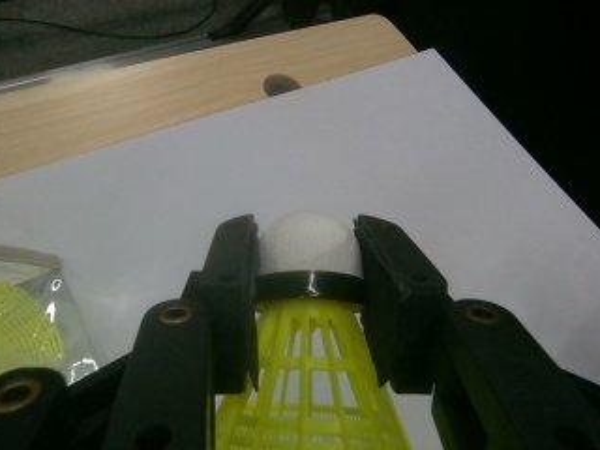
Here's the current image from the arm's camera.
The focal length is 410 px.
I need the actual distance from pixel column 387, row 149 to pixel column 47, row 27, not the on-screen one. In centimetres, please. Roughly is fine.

126 centimetres

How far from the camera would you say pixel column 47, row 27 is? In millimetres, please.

1188 millimetres

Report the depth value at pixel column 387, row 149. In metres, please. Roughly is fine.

0.46 metres

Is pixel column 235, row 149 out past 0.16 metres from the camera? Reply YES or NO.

YES

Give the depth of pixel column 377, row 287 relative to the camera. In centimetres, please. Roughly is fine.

9 centimetres

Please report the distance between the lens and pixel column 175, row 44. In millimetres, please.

1334 millimetres

